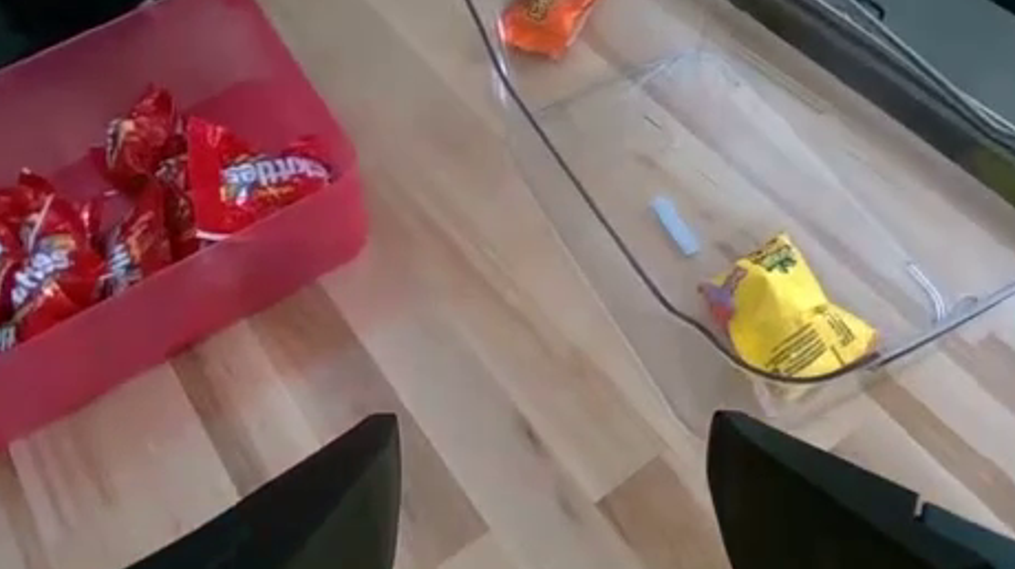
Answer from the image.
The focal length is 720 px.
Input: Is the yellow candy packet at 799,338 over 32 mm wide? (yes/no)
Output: Yes
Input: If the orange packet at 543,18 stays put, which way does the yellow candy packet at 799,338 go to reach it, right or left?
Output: Left
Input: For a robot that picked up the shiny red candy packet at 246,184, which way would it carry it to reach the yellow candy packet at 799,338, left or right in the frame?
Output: Right
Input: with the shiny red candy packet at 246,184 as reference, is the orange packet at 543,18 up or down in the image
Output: Up
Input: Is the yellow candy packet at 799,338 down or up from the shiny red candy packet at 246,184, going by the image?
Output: Down
